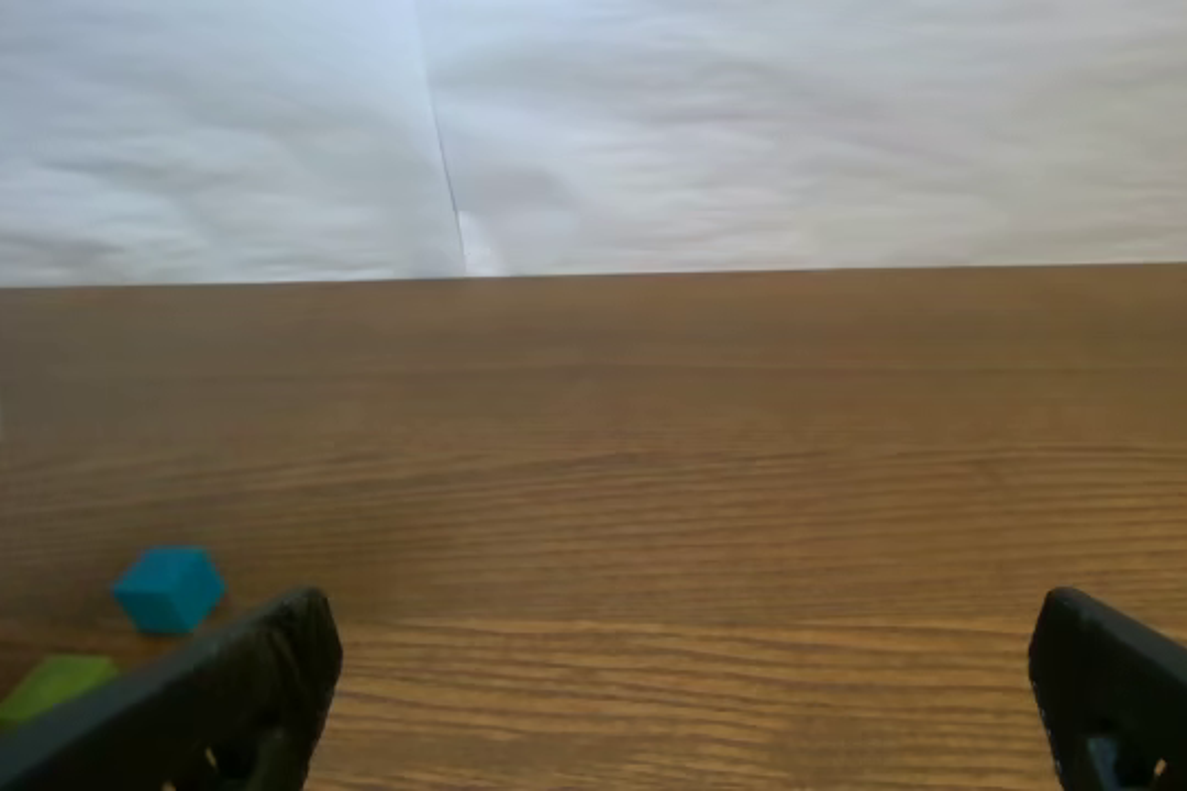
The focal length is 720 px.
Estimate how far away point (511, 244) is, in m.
0.629
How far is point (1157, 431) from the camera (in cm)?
41.4
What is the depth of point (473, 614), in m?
0.321
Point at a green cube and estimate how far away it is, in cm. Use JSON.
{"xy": [67, 673], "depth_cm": 26.5}
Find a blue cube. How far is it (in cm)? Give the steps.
Pixel: (170, 585)
Edge pixels: (140, 558), (200, 619)
Size in the image = √((200 − 140)² + (619 − 558)²) = 86 px
Physical size ≈ 3.8 cm
Depth = focal length × physical size / size in the image = 720 × 3.8 / 86 = 31.8 cm
